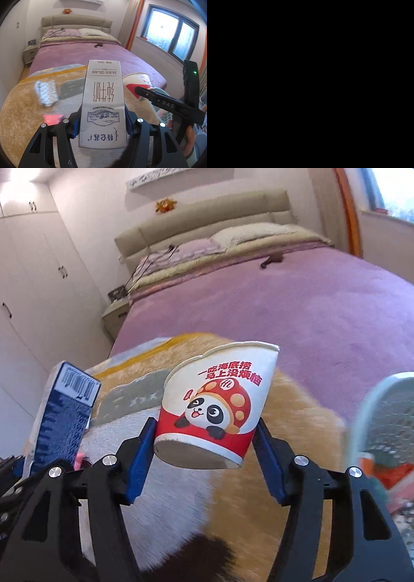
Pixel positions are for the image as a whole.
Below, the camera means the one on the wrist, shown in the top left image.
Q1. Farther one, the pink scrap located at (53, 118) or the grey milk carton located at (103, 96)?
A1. pink scrap

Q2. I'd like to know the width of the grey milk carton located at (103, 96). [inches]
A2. 2.0

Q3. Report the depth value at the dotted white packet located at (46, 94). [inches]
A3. 7.0

